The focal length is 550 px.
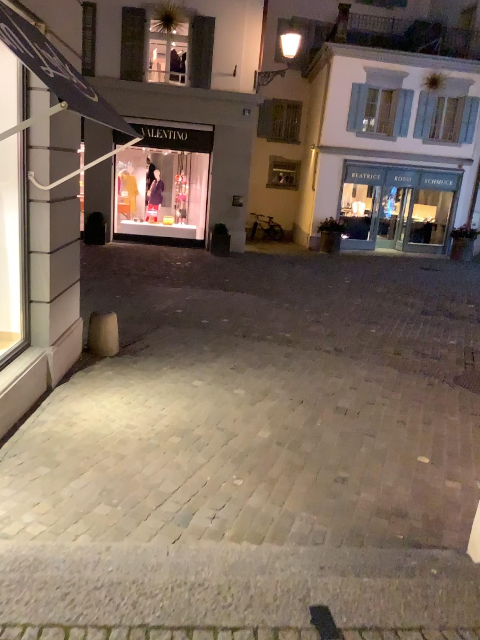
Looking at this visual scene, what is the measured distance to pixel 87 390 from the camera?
4.68m

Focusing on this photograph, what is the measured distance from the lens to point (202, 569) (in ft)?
7.04

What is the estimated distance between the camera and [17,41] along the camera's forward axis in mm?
2592

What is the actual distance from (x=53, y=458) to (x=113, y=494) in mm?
603

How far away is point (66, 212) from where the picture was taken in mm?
4430

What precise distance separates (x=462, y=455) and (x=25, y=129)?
4.09m

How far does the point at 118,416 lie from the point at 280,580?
2386 mm

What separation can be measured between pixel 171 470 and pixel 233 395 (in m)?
1.41

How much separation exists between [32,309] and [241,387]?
1.90m

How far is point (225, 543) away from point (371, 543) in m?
0.74

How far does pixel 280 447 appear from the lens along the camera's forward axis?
156 inches

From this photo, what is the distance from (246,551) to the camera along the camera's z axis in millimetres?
2414

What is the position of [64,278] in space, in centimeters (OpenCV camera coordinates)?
(-149, -36, 470)

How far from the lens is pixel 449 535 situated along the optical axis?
9.72 ft

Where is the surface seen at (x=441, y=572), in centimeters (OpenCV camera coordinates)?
(79, 99, 217)

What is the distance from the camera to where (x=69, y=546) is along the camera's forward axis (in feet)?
7.55

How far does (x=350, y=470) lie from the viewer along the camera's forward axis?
3.74 meters

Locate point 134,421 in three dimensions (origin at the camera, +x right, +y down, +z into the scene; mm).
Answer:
(-789, 757, 4144)
